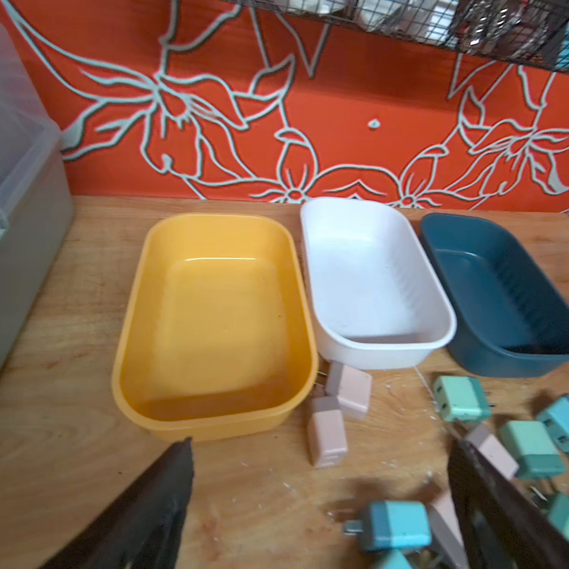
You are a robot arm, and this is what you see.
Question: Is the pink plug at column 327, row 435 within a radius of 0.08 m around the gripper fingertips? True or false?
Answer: false

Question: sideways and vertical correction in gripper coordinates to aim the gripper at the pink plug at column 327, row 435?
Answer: 0.009 m right / 0.146 m down

